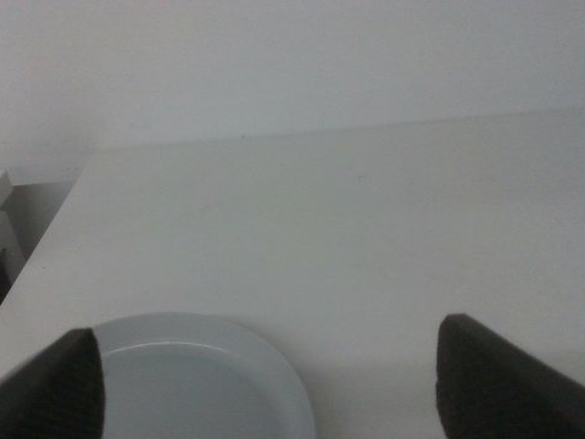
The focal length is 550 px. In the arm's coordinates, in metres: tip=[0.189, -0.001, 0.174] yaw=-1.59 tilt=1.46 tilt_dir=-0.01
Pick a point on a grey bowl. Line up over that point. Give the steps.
Grey bowl: at (190, 378)
Spot straight below the gripper: below the picture
Offset right in the picture ≈ -0.058 m
Offset up in the picture ≈ 0.149 m
Picture right, in the arm's axes = (cos(yaw), sin(yaw)) = (cos(-1.59), sin(-1.59)) = (-0.019, -1.000)
Picture up, in the arm's axes = (-sin(yaw), cos(yaw)) = (1.000, -0.019)
Move = offset right * picture right + offset up * picture up = -0.058 * (-0.019, -1.000) + 0.149 * (1.000, -0.019) = (0.150, 0.055) m
Target = tip + move = (0.189, -0.001) + (0.150, 0.055) = (0.339, 0.054) m
Length of the move = sqrt(0.150^2 + 0.055^2) = 0.160 m
Lined up already (within 0.02 m)? 0.160 >= 0.02, so no
